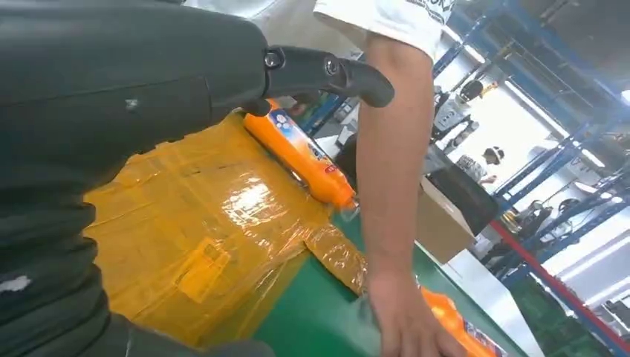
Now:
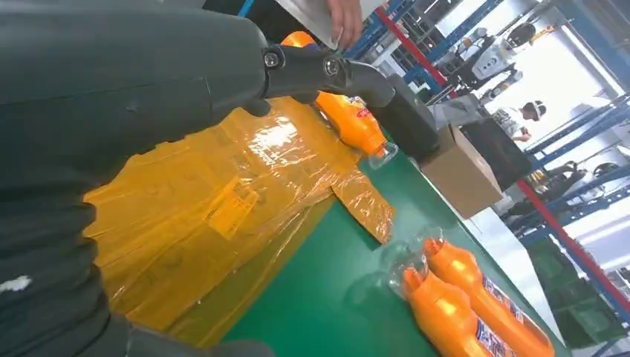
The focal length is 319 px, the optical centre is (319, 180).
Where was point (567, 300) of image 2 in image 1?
[560, 341]
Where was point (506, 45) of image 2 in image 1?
[460, 100]
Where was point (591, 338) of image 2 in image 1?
out of view
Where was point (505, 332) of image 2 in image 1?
out of view
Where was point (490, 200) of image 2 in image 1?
[464, 243]
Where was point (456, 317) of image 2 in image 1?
out of view
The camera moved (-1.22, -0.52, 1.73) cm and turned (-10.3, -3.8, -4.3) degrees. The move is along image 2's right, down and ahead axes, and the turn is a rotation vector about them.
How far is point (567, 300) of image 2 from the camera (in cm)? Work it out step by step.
In image 1: (560, 341)
Lens distortion: small
Corrected for the turn = (560, 341) rotated by (10.3, 3.8, 4.3) degrees = (564, 298)
Parallax in x = 564 - 567 = -3 px, too small to triangulate
Depth by eye ≈ 226.1 cm
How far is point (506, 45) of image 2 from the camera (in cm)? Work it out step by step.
In image 1: (460, 100)
Lens distortion: small
Corrected for the turn = (460, 100) rotated by (10.3, 3.8, 4.3) degrees = (505, 45)
Parallax in x = 505 - 506 = -1 px, too small to triangulate
Depth by eye ≈ 272.3 cm
